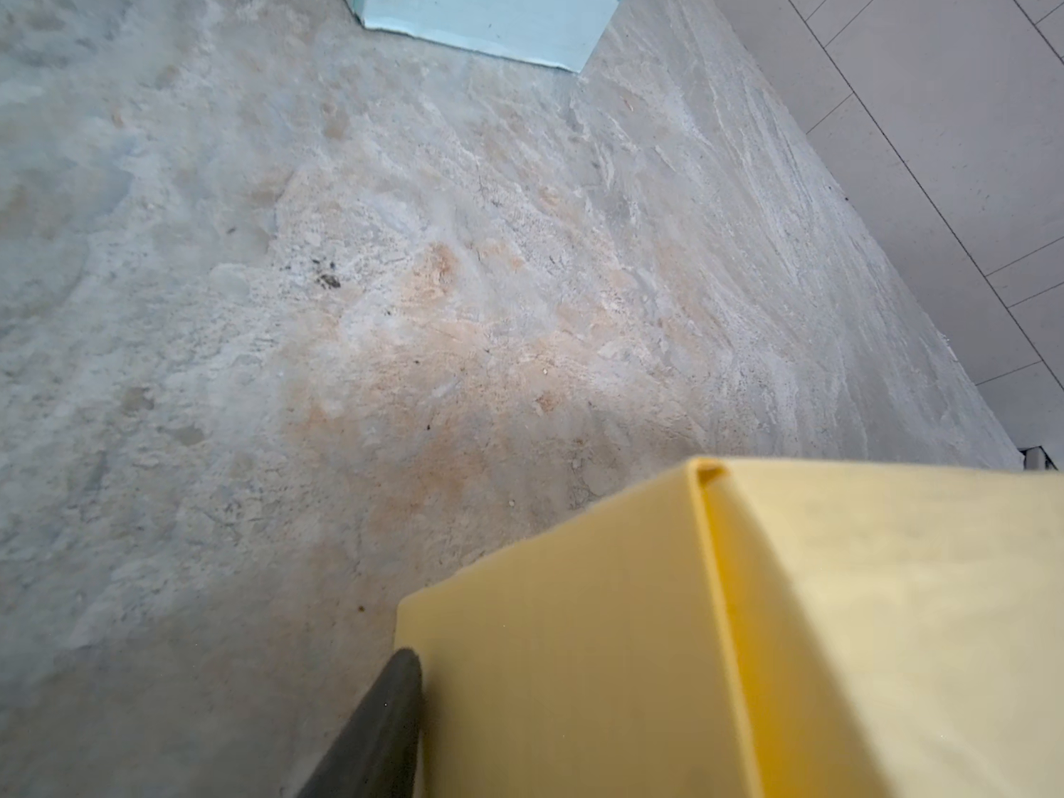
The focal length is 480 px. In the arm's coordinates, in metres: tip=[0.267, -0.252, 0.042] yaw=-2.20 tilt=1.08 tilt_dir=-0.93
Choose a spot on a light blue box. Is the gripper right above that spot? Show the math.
Light blue box: pixel (519, 1)
Spot straight below the gripper: (432, 682)
Gap right in the picture ≈ 0.010 m
Gap up in the picture ≈ 0.275 m
Picture right, in the arm's axes = (cos(yaw), sin(yaw)) = (cos(-2.20), sin(-2.20)) = (-0.589, -0.808)
Picture up, in the arm's axes = (-sin(yaw), cos(yaw)) = (0.808, -0.589)
Move = gap right · picture right + gap up · picture up = 0.010 · (-0.589, -0.808) + 0.275 · (0.808, -0.589) = (0.216, -0.170) m
Goal = tip + move = (0.267, -0.252) + (0.216, -0.170) = (0.483, -0.422) m
Distance to move = √(0.216² + (-0.170)²) = 0.275 m
Lined up (within 0.02 m)? 0.275 ≥ 0.02, so no
